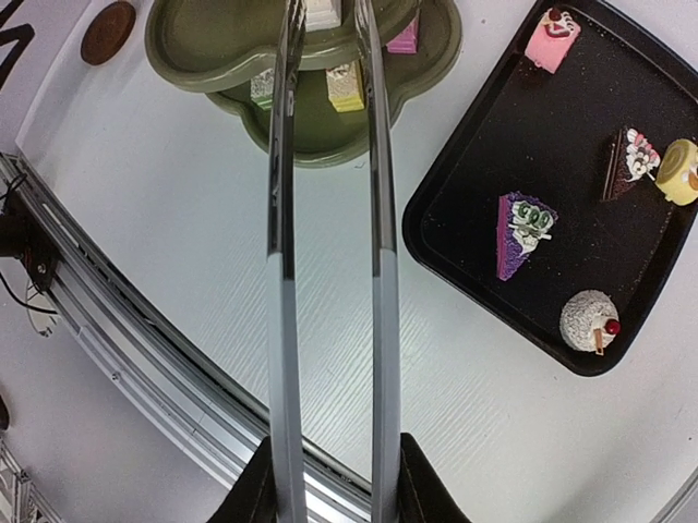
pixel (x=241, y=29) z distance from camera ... 22.2 centimetres
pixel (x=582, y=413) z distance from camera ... 29.0 centimetres
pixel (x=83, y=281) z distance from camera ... 41.0 centimetres
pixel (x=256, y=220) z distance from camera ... 36.0 centimetres
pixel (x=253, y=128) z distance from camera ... 34.4 centimetres
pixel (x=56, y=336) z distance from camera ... 42.4 centimetres
